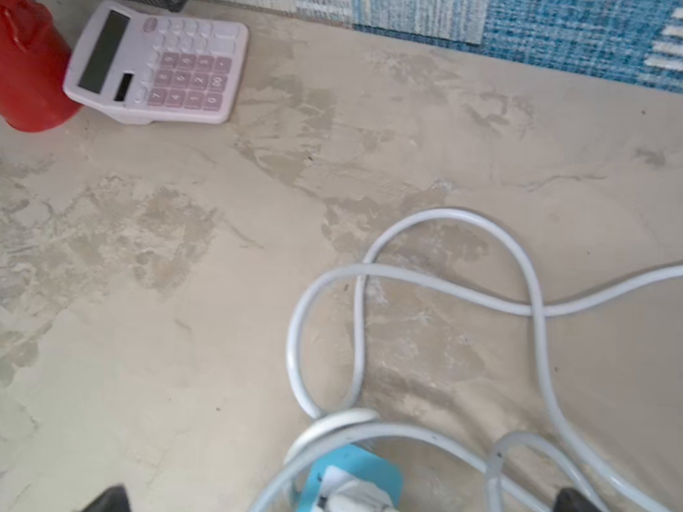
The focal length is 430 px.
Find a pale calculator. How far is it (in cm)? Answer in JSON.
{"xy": [151, 66], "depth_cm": 41.0}
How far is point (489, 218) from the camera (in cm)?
33.3
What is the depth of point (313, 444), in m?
0.238
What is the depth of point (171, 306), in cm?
33.3
